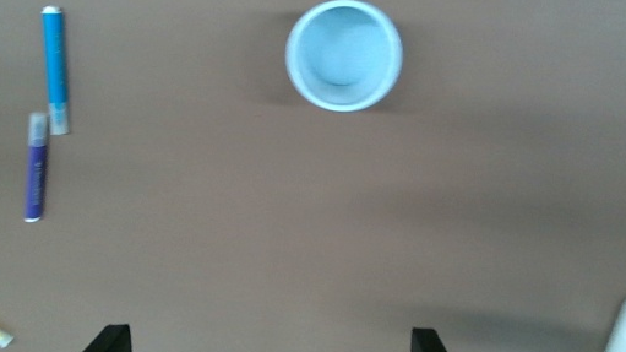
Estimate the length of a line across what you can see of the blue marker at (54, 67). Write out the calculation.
Physical size ≈ 13.3 cm
Opposite edges: (51, 6), (59, 133)
Size in the image = sqrt((59 - 51)^2 + (133 - 6)^2) = 127 px
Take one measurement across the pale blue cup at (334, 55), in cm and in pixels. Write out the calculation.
Physical size ≈ 9.4 cm
Opposite edges: (286, 55), (402, 55)
Size in the image = 402 - 286 = 116 px
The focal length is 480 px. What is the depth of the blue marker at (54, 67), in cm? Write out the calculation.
Distance from the camera = focal length * physical size / size in the image = 480 * 13.3 / 127 = 50.3 cm
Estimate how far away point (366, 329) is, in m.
0.589
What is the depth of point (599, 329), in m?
0.572
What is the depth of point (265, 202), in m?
0.537
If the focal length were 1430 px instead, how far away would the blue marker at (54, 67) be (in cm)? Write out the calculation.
Distance from the camera = focal length * physical size / size in the image = 1430 * 13.3 / 127 = 149.8 cm
